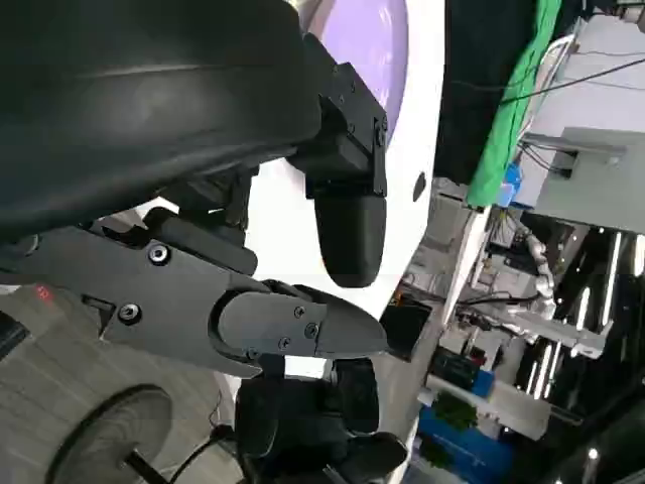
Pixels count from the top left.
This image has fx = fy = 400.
**Question:** Where in the image do you see the plate, and how far from the camera (in feet)?
**Answer:** column 378, row 50, 1.3ft

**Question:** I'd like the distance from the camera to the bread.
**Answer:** No bread in view

**Question:** closer one? the surface at column 548, row 315 / the surface at column 191, row 411
**Answer:** The surface at column 191, row 411

**Question:** Does the camera see the surface at column 429, row 144 from a shorter distance than the surface at column 548, row 207?
**Answer:** Yes

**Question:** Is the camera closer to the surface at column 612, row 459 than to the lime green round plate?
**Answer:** No lime green round plate in this image

